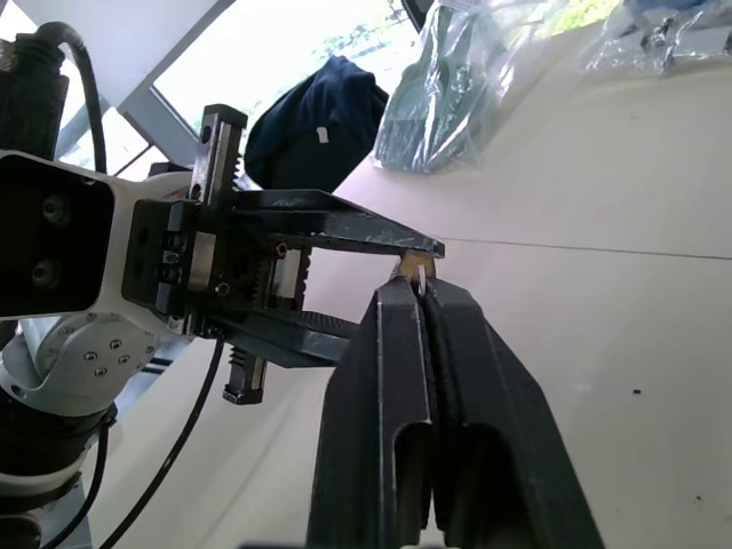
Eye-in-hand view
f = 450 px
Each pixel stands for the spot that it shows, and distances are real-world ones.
1. how far point column 438, row 46 from point column 629, row 236
Point column 629, row 236 lies at a distance from point column 438, row 46 of about 0.358 m.
2. i need the depth for point column 61, row 207
Point column 61, row 207 lies at roughly 0.129 m from the camera.
3. How far away from the viewer does point column 629, row 236 sit?
From the viewpoint of this photo, point column 629, row 236 is 0.285 m away.
4. Estimate the distance between the camera and point column 230, row 190.
The range from the camera to point column 230, row 190 is 0.144 m.
5. How far does the camera sit from point column 402, row 181?
Point column 402, row 181 lies at roughly 0.567 m from the camera.
6. Estimate the camera's range to point column 254, row 325.
Along the camera's viewing axis, point column 254, row 325 is 0.137 m out.
